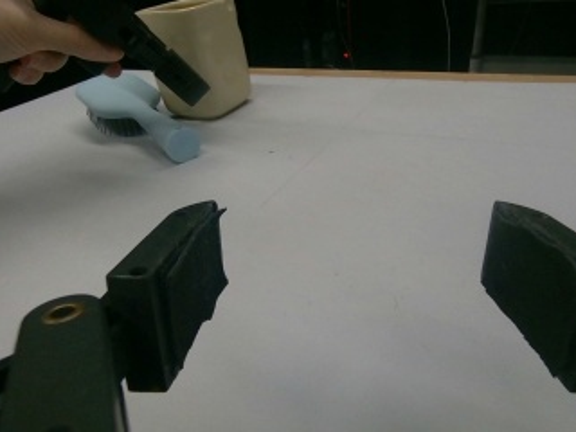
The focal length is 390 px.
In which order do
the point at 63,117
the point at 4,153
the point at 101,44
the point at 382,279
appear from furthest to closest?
the point at 63,117 → the point at 4,153 → the point at 101,44 → the point at 382,279

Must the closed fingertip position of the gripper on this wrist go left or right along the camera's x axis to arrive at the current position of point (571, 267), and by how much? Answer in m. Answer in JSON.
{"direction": "right", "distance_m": 0.033}

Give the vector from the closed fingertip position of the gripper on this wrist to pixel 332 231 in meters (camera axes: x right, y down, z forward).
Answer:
(0.008, 0.003, 0.122)

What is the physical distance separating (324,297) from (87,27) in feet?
0.754

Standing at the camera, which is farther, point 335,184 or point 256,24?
point 256,24

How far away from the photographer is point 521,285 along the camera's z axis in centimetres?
8.1

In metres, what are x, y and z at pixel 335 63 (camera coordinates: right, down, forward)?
(0.245, -0.772, 1.967)

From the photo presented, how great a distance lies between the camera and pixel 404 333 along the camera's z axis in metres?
0.165

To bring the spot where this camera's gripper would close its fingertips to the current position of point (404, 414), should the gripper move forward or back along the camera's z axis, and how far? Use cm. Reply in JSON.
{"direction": "forward", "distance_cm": 2.6}

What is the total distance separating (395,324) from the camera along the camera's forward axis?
17.0 centimetres

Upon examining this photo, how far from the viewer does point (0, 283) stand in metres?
0.246

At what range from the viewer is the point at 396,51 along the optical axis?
169.3 cm

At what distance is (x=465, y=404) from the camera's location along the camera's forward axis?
0.136 meters

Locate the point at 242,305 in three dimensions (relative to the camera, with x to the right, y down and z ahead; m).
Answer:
(-0.022, 0.044, 0.196)

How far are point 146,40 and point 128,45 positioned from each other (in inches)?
0.50

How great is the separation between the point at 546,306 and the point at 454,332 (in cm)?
9.6

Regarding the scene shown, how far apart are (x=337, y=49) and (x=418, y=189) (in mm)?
1876

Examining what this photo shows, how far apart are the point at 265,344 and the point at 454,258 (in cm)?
10.5

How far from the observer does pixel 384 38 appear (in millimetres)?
1719

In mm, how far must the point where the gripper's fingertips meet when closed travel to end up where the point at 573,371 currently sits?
60

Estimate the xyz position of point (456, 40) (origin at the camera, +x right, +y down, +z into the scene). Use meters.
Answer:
(0.659, -0.688, 1.473)

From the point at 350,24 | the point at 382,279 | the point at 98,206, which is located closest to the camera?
the point at 382,279

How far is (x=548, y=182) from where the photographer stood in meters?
0.237

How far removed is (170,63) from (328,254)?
19.9 centimetres

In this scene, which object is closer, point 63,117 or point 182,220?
point 182,220

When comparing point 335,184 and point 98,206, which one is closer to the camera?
point 335,184

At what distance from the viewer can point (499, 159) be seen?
0.269 metres
